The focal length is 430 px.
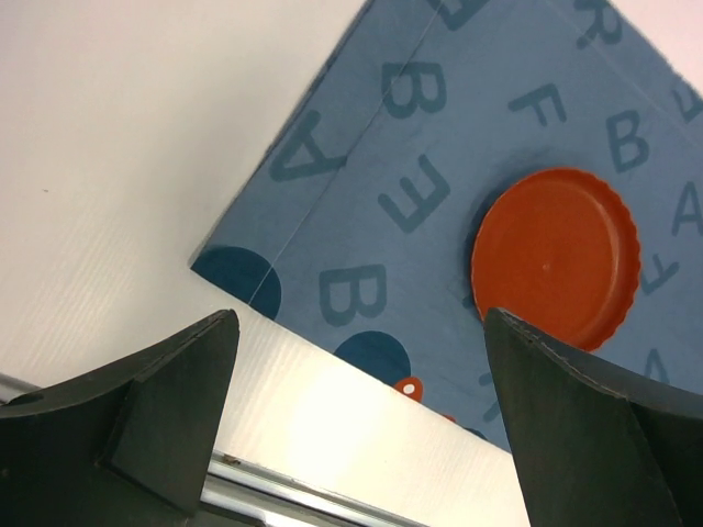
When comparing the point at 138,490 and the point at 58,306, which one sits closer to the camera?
the point at 138,490

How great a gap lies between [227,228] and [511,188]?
0.235m

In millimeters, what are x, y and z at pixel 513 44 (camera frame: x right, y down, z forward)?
(137, -193, 373)

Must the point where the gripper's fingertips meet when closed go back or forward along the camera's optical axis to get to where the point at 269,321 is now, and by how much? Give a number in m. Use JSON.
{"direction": "forward", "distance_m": 0.178}

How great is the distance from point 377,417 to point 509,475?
0.496 ft

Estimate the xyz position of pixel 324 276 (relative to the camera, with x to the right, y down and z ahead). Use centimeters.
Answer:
(-2.6, 0.9, 33.7)

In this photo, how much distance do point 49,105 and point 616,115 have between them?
47.4cm

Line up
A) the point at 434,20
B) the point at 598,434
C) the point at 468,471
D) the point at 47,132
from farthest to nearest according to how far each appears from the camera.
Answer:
the point at 468,471
the point at 434,20
the point at 47,132
the point at 598,434

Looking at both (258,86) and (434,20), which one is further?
(434,20)

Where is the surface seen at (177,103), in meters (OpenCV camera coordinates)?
(-0.127, -0.113, 0.300)

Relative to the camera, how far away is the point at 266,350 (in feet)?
1.077

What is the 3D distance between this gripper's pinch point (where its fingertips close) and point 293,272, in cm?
18.7

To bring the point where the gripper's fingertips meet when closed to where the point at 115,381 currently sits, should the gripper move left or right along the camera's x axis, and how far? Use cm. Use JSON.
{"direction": "left", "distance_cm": 4.9}

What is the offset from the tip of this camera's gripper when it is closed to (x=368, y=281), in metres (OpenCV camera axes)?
(0.008, -0.005, 0.198)

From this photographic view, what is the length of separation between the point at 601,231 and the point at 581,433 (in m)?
0.378

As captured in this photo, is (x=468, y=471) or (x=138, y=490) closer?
(x=138, y=490)

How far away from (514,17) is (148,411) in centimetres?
41.8

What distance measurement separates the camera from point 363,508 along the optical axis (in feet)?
1.183

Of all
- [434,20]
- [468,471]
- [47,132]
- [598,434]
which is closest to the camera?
[598,434]

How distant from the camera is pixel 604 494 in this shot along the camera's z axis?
7.6 centimetres

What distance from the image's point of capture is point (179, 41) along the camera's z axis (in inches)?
11.73

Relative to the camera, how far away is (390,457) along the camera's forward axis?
1.195 ft

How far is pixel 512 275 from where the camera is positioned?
38.4cm

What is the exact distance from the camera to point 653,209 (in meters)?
0.431

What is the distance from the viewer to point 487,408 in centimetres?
38.7

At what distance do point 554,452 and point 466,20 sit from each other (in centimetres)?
36.5

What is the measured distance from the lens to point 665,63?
42.6 centimetres
